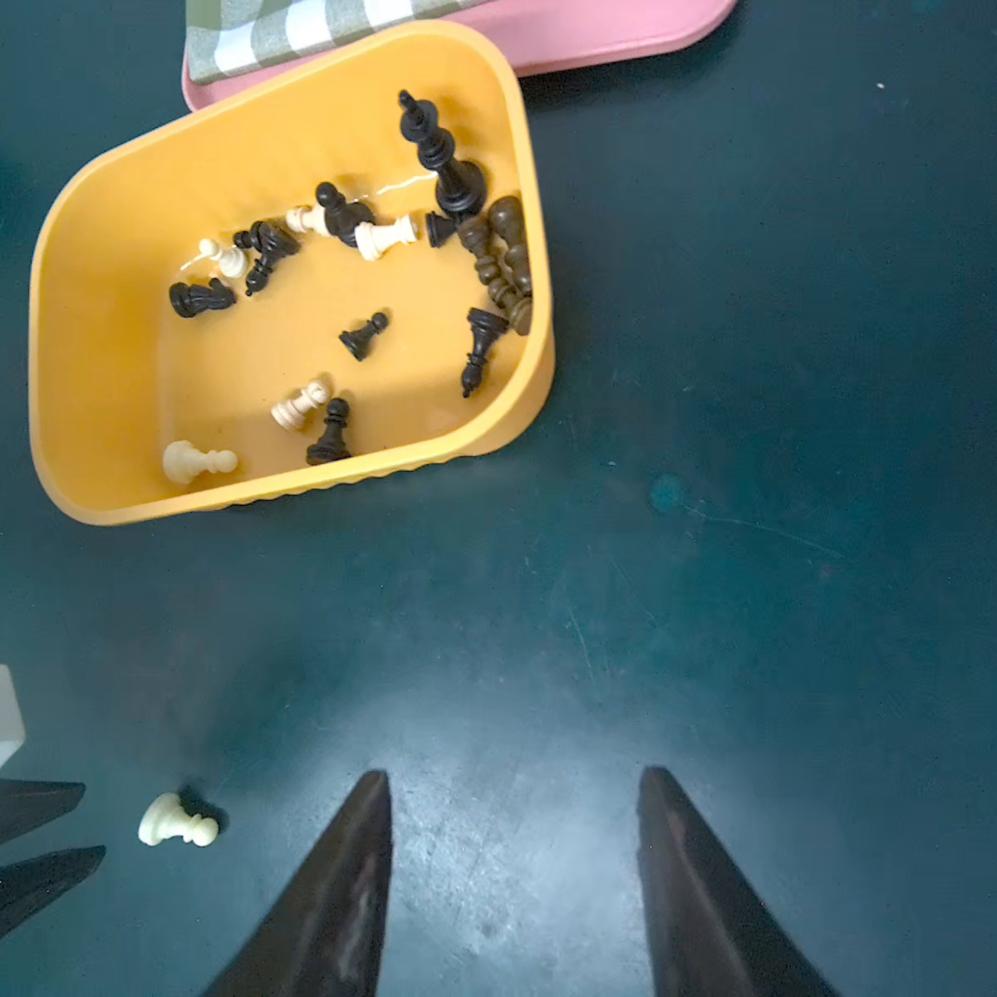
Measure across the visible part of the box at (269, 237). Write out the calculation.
True span ≈ 16.7 cm
Edges: (241, 94), (318, 488)
Span in pixels = √((318 - 241)² + (488 - 94)²) = 401 px
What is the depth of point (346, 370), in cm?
29.0
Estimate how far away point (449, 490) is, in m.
0.27
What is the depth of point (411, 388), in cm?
27.9
